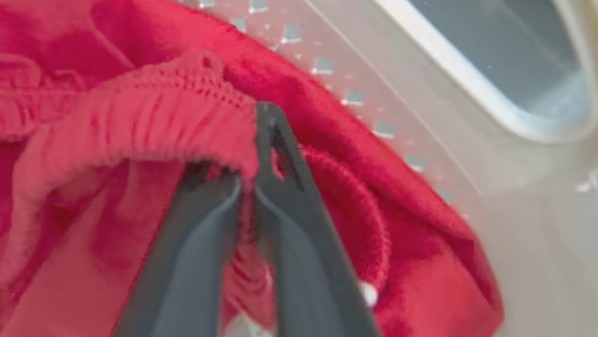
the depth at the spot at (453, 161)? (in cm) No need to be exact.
approx. 14 centimetres
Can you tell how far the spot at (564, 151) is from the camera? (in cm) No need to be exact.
approx. 12 centimetres
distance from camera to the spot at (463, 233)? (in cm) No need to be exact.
approx. 15 centimetres
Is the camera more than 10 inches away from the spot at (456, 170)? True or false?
false
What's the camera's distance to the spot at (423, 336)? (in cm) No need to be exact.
approx. 15 centimetres
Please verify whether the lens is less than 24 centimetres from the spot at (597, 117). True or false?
true
